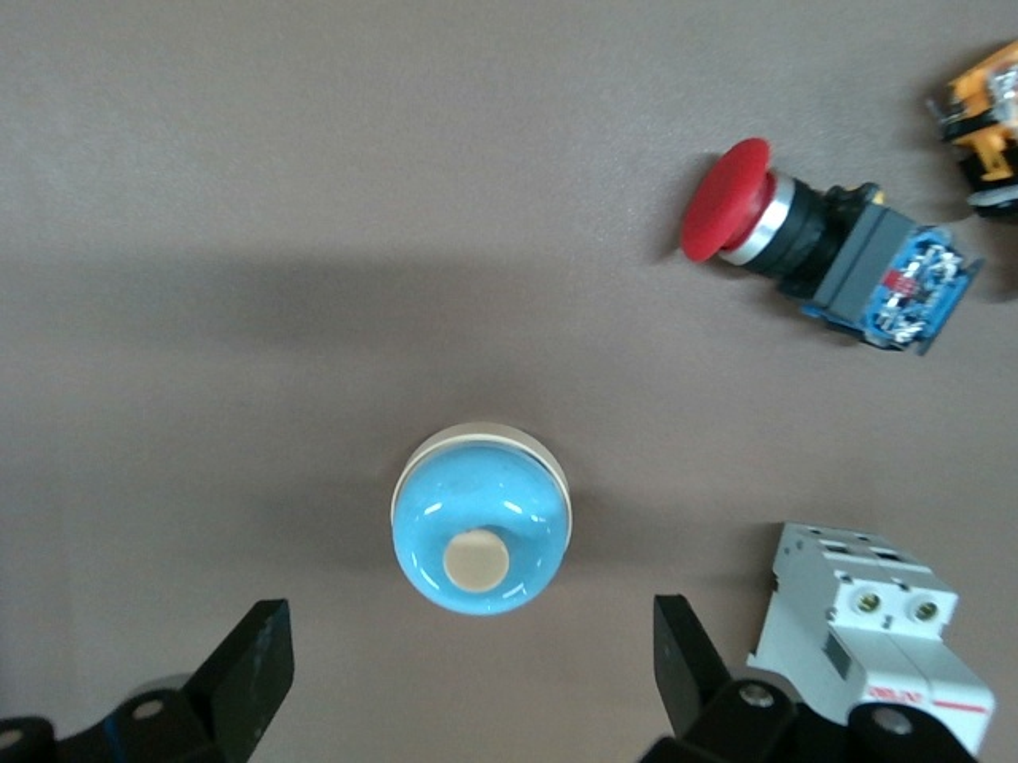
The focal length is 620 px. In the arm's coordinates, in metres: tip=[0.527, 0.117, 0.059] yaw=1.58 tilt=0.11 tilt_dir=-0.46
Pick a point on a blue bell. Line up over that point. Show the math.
Blue bell: at (479, 518)
Where the gripper would land: (480, 564)
Gap right in the image: about -0.001 m
Gap up in the image: about 0.012 m
Image right, in the arm's axes = (cos(yaw), sin(yaw)) = (cos(1.58), sin(1.58)) = (-0.009, 1.000)
Image up, in the arm's axes = (-sin(yaw), cos(yaw)) = (-1.000, -0.009)
Move = gap right * image right + gap up * image up = -0.001 * (-0.009, 1.000) + 0.012 * (-1.000, -0.009) = (-0.012, -0.001) m
Goal = tip + move = (0.527, 0.117) + (-0.012, -0.001) = (0.515, 0.116) m
Length of the move = sqrt((-0.012)^2 + (-0.001)^2) = 0.012 m
Lined up to begin with (within 0.02 m)? 0.012 < 0.02, so yes
